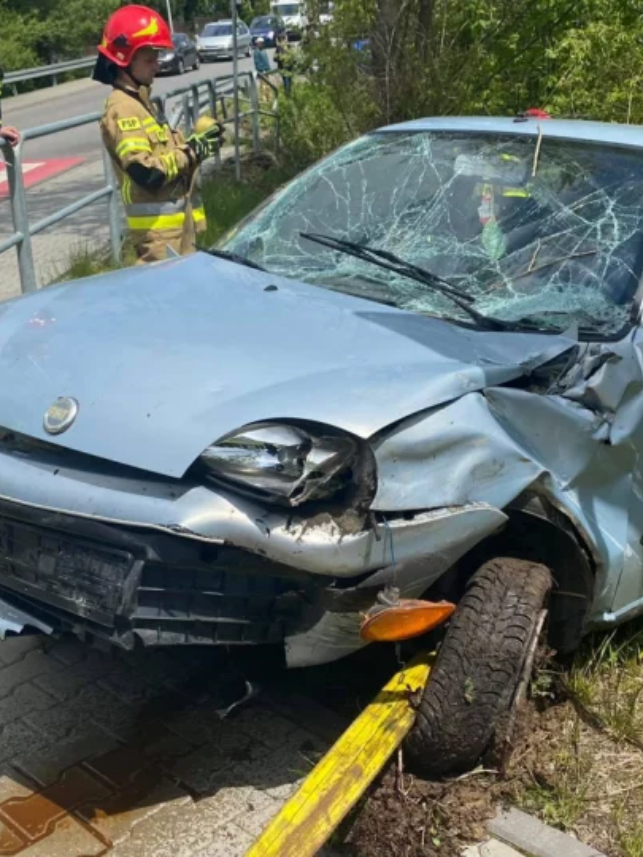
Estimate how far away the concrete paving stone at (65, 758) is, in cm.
323.4
